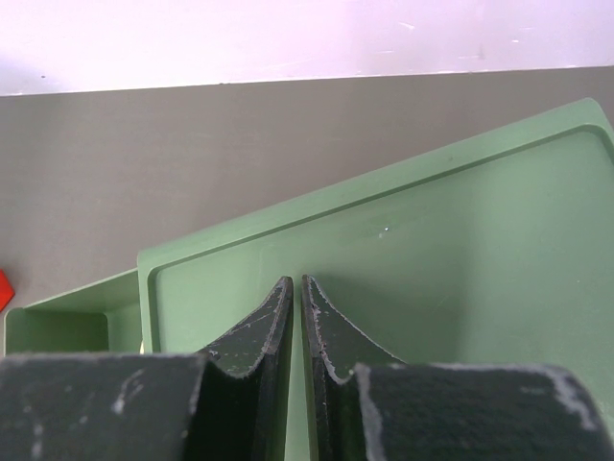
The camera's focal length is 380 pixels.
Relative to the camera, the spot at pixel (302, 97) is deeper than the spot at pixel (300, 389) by two hundred ninety millimetres.
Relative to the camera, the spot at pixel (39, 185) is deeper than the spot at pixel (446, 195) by three hundred eighty-nine millimetres.
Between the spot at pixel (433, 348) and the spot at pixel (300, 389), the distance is fifty millimetres.
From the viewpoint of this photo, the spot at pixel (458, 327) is one hundred twenty-four millimetres away.
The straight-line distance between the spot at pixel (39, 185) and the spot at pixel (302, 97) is three hundred ninety-five millimetres.
